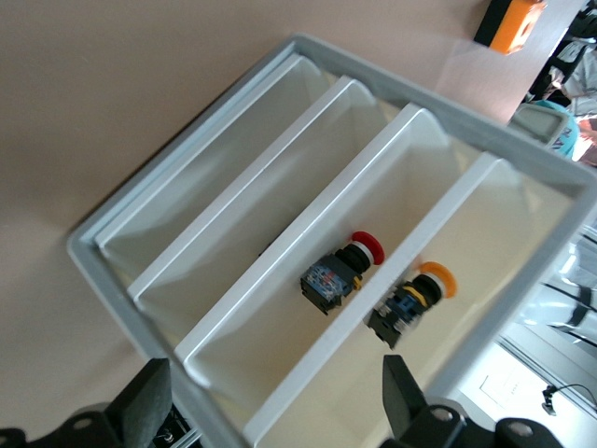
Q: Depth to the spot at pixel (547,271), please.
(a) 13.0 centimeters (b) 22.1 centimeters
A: (b)
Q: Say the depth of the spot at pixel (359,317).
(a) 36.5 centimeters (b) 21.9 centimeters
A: (b)
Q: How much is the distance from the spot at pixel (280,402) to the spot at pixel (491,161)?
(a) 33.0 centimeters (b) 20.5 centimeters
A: (b)
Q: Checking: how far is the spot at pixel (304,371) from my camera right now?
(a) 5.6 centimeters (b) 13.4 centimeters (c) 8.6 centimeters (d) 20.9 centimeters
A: (d)
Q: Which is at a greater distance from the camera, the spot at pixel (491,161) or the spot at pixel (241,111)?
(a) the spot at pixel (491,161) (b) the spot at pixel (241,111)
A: (b)
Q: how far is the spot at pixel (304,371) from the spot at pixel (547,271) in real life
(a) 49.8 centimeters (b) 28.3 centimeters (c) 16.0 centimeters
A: (c)
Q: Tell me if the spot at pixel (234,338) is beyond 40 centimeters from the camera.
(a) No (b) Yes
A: (a)
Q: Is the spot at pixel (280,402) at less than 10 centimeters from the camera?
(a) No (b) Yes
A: (a)
